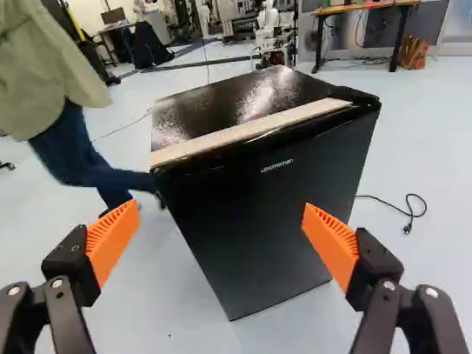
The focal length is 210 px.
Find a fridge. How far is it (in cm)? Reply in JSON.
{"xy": [271, 196], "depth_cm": 46.3}
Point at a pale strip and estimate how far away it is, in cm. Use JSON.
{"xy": [249, 131], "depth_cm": 41.6}
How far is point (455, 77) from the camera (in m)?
2.057
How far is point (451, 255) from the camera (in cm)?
85.9
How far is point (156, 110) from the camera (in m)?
0.604
